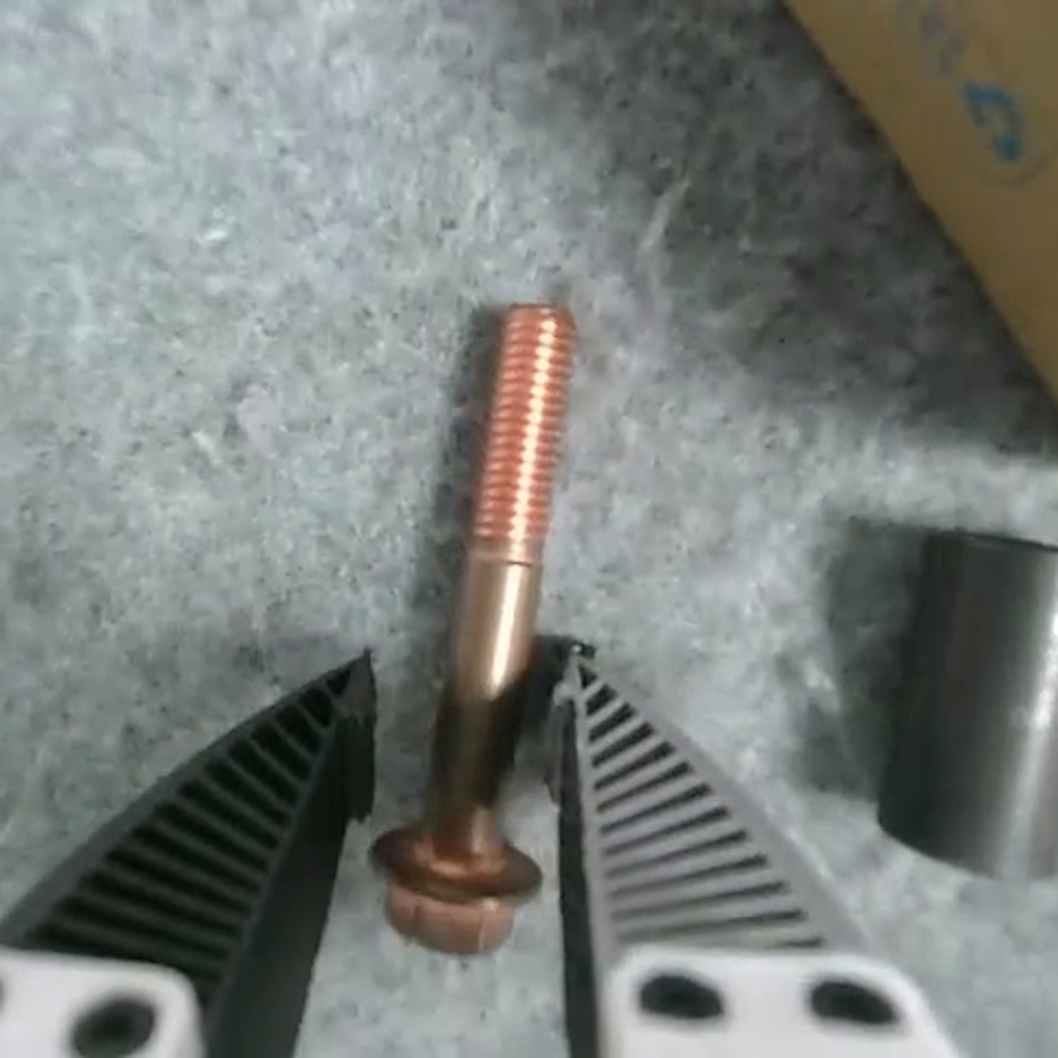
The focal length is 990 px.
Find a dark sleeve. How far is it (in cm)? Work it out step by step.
Pixel: (995, 708)
Opposite edges: (958, 865), (1024, 542)
Size in pixels = √((1024 − 958)² + (865 − 542)²) = 330 px
True size ≈ 3.3 cm
Distance = focal length × true size / size in pixels = 990 × 3.3 / 330 = 9.9 cm
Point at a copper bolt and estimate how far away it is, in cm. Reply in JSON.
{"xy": [503, 508], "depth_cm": 11.0}
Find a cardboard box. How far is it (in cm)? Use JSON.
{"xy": [1003, 179], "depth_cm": 8.9}
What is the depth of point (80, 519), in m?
0.13
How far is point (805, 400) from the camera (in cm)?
11.1
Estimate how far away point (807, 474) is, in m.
0.11
